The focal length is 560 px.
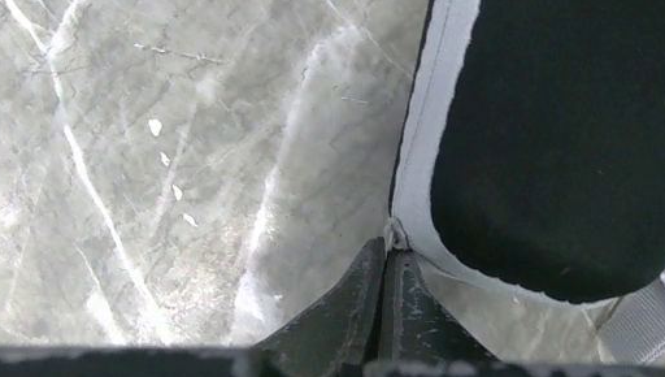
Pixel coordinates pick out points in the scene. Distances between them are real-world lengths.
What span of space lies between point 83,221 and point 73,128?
28 millimetres

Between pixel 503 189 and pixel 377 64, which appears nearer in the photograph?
pixel 503 189

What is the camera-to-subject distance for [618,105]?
5.02 inches

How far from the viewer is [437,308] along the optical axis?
9.5 centimetres

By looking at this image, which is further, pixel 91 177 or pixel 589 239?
pixel 91 177

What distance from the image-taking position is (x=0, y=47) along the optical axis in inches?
6.94

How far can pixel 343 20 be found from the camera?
0.584 feet

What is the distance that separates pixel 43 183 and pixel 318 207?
0.262ft

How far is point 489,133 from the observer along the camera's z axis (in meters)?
0.124

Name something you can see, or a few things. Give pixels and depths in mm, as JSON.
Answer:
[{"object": "short folded umbrella", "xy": [578, 94], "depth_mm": 126}]

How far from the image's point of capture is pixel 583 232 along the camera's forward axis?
0.415 feet

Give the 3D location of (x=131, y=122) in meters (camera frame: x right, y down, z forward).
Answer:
(-0.059, -0.020, 0.177)

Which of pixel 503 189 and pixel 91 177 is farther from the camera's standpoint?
pixel 91 177

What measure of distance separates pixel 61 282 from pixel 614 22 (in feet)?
0.552

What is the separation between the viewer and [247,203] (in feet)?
0.580

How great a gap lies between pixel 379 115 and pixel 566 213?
0.071 metres

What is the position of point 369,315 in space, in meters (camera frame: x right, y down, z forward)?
(0.006, 0.021, 0.094)

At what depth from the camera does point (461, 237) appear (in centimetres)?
12.7
